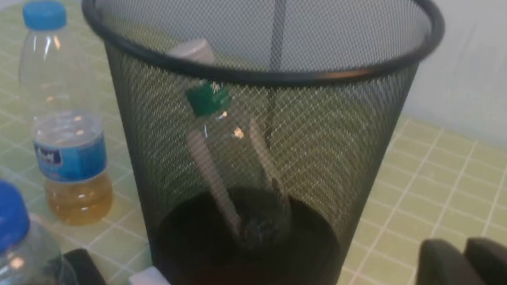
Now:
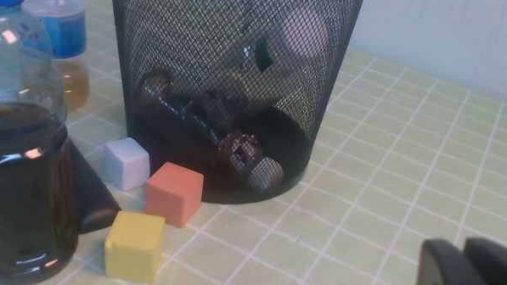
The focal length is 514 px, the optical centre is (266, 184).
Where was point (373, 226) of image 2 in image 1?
out of view
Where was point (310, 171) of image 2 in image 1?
[342, 280]
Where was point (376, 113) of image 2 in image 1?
[411, 194]
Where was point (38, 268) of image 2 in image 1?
out of view
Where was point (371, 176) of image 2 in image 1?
[408, 282]
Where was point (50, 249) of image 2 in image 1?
out of view
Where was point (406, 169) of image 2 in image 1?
hidden
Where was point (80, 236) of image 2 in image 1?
out of view
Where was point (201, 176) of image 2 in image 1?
out of view
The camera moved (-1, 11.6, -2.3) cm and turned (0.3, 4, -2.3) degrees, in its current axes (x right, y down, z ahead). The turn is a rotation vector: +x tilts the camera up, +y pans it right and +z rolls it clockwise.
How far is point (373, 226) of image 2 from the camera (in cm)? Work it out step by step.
Match in image 1: out of view, so can't triangulate
Estimated depth ~ 48.6 cm
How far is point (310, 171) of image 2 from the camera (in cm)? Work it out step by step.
Match in image 1: (342, 280)
Lens distortion: small
Without the rotation = (342, 280) rotated by (-0.3, -4, 2.3) degrees = (302, 284)
Parallax in y = 284 - 171 = 113 px
Pixels from centre = 284 - 184 = 100 px
Depth = (focal length * move down - pixels from centre * move ahead) / parallax = (514 * 11.6 - 100 * (-2.3)) / 113 = (5962.4 - (-230)) / 113 = 6192.4 / 113 = 54.8 cm
